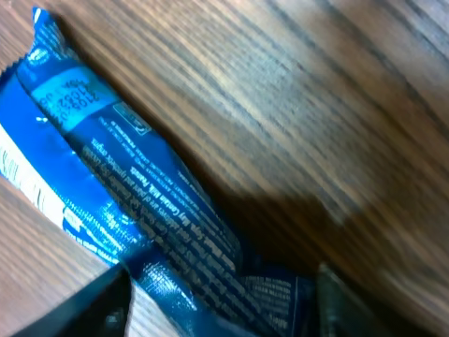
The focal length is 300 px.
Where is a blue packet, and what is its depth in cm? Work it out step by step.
Pixel: (60, 135)
Edge pixels: (88, 248), (179, 159)
Apparent size = √((179 - 88)² + (248 - 159)²) = 127 px
Real size ≈ 4.1 cm
Depth = focal length · real size / apparent size = 300 · 4.1 / 127 = 9.7 cm
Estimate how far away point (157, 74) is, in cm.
10.7
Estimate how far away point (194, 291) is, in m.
0.090
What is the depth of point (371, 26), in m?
0.080
